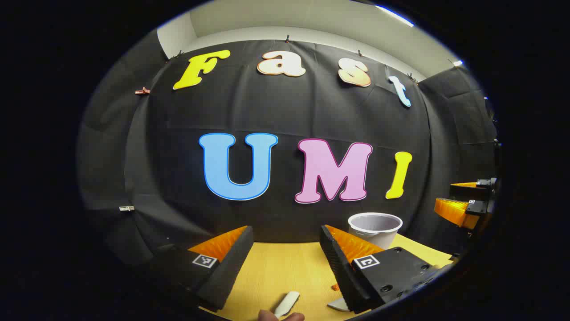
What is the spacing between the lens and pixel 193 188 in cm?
29.2

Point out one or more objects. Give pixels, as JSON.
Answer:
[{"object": "white garbage bin", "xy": [375, 228]}, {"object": "yellow wooden desktop", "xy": [285, 267]}]

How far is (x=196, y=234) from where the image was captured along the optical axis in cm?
30.3

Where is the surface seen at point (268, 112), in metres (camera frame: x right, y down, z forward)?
(-0.036, -0.131, 0.302)

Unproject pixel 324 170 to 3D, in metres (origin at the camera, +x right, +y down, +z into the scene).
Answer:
(0.093, 0.020, 0.320)

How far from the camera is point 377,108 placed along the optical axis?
331mm

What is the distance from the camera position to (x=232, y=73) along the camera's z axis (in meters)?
0.286

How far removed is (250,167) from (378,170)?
0.339 m

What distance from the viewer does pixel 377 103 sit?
33.2cm

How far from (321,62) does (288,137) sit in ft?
0.972

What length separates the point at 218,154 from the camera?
29.0cm

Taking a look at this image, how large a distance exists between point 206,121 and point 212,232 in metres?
0.329

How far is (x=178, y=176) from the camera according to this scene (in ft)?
0.933

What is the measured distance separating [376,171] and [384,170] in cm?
3.6

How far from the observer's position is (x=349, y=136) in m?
0.321
